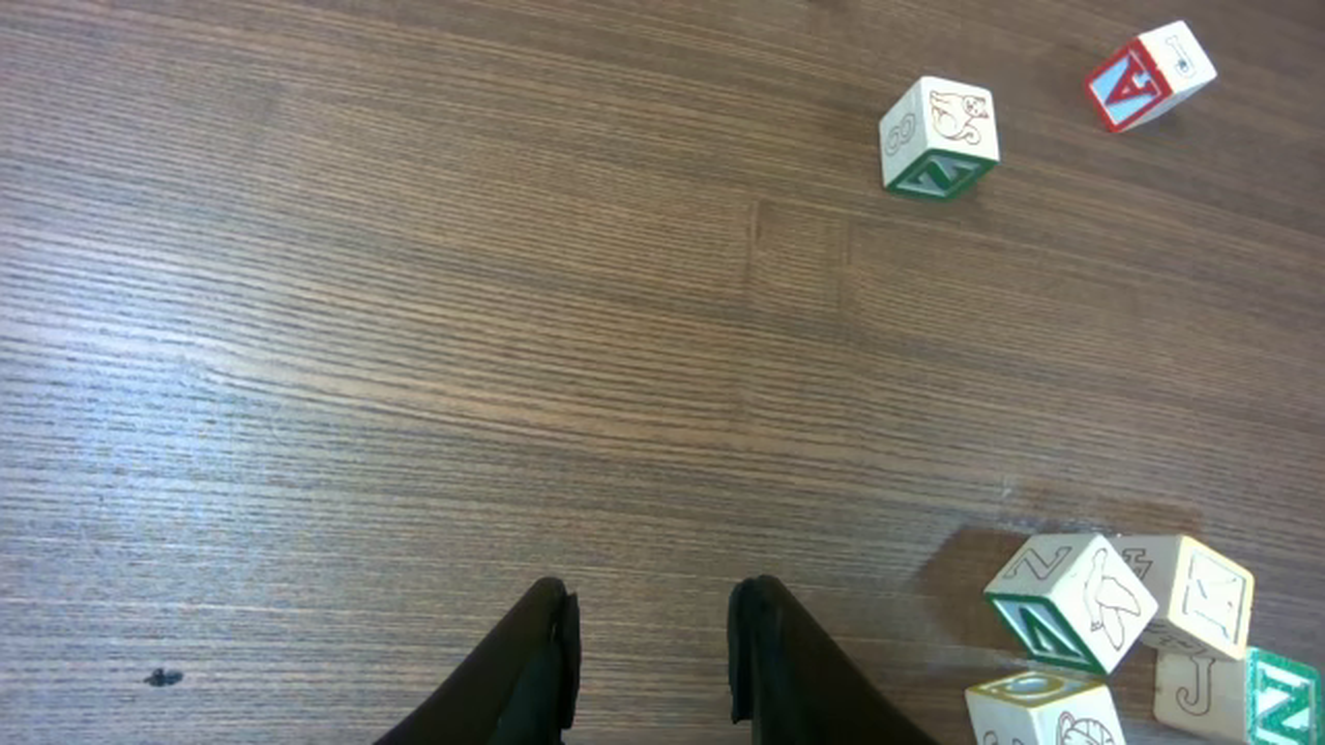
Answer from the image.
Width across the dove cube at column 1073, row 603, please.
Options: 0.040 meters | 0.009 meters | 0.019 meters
0.040 meters
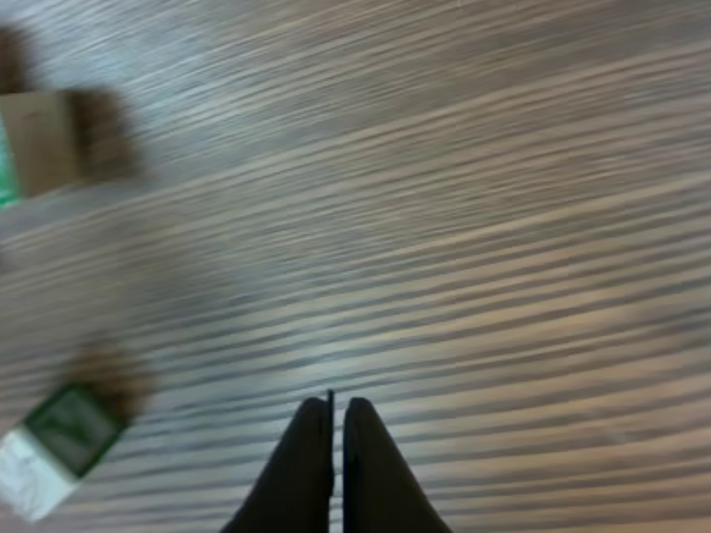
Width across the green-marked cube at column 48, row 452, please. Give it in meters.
0.027 meters
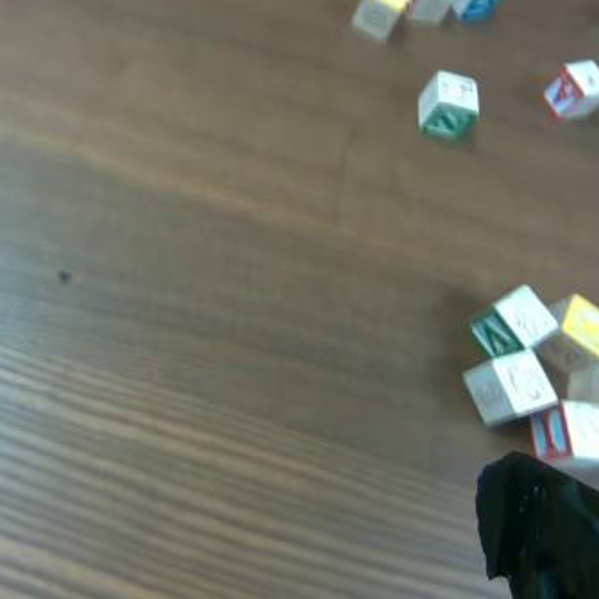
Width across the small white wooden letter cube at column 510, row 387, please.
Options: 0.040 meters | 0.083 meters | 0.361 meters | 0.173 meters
0.040 meters
